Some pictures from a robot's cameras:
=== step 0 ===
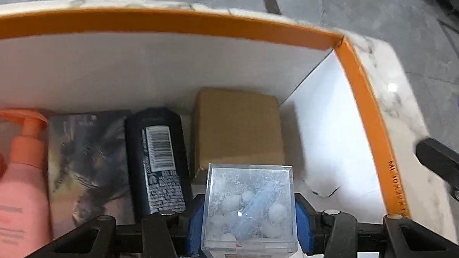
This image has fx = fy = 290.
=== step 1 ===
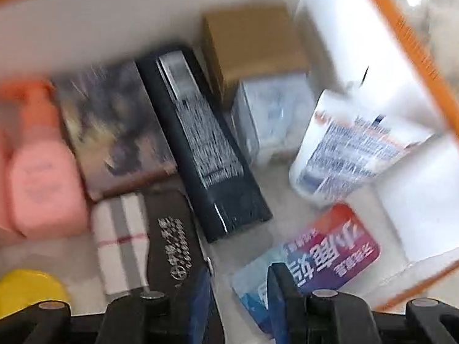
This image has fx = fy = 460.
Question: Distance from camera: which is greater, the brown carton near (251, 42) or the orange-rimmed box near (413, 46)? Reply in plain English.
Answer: Of the brown carton near (251, 42) and the orange-rimmed box near (413, 46), the one with the larger depth is the brown carton.

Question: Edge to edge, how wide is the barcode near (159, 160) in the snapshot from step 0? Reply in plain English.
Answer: The barcode near (159, 160) in the snapshot from step 0 has a width of 1.6 cm.

